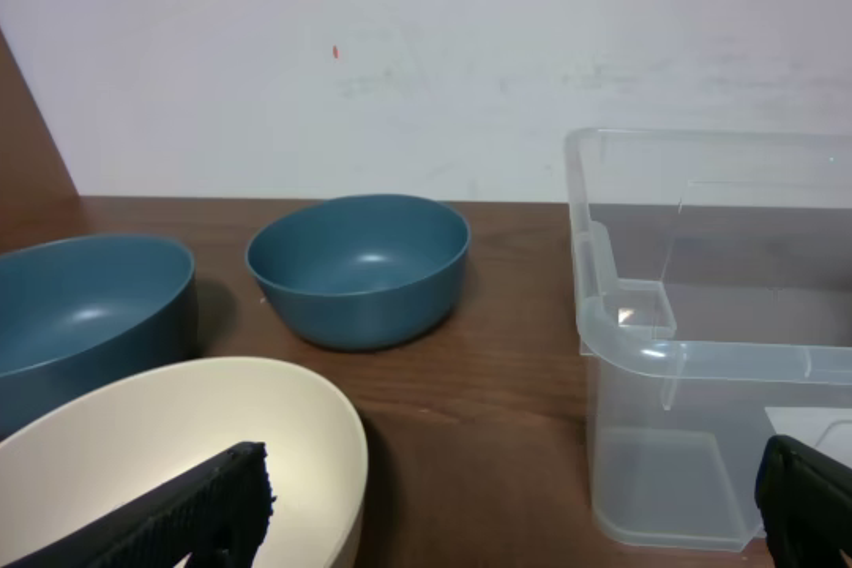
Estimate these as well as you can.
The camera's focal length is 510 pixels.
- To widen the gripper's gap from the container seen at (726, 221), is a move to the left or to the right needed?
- Left
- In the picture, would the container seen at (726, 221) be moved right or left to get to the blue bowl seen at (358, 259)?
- Left
